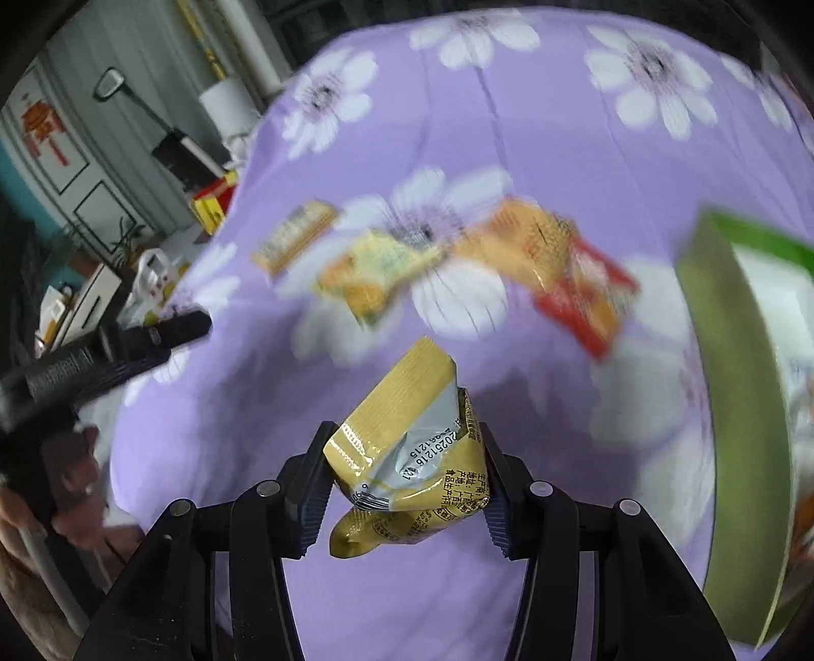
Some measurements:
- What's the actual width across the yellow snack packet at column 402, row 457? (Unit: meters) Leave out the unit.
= 0.046
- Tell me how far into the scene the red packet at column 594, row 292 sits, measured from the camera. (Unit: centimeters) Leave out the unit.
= 17.8
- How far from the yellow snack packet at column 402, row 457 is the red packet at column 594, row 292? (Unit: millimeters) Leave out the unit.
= 171
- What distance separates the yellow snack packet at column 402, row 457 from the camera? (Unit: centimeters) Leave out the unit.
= 8.3
